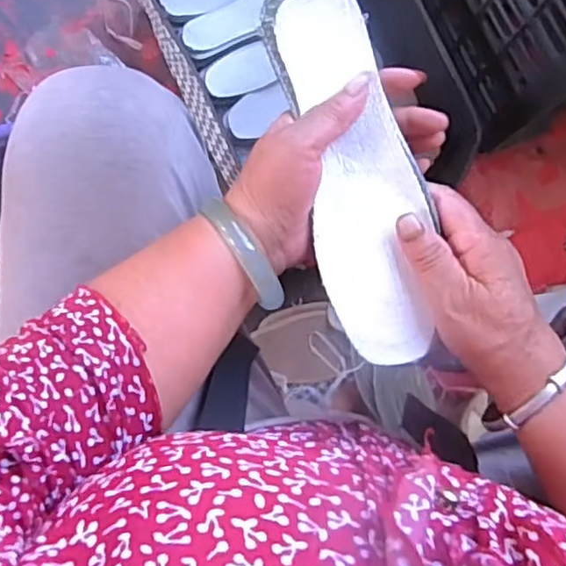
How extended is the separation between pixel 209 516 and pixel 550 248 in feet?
2.38

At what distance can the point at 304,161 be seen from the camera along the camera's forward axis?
0.34 metres

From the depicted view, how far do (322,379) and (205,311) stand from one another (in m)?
0.48

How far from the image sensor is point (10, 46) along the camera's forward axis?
0.83 meters

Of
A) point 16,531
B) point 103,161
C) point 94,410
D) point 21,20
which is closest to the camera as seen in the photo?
point 16,531

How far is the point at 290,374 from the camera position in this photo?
80.8cm

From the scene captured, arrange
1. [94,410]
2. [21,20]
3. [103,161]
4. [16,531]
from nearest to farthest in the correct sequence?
[16,531] < [94,410] < [103,161] < [21,20]

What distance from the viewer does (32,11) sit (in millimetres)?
840

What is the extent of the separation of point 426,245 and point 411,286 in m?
0.03

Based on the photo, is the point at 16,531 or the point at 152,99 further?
the point at 152,99

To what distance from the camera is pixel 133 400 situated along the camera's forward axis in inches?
12.77

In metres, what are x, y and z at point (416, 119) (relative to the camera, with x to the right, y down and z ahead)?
(0.079, -0.101, 0.376)

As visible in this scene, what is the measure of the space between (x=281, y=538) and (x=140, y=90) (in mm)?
268

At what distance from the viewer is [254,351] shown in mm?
443

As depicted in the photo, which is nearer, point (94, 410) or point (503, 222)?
point (94, 410)

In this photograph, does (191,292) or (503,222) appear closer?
(191,292)

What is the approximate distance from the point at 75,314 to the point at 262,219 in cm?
11.4

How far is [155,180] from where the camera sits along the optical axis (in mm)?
370

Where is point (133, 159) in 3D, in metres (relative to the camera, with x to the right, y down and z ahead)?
(-0.091, -0.075, 0.361)

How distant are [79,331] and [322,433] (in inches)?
6.52

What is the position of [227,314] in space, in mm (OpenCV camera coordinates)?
(-33, 15, 358)

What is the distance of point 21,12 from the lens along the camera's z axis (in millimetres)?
837

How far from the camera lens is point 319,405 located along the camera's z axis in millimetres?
812
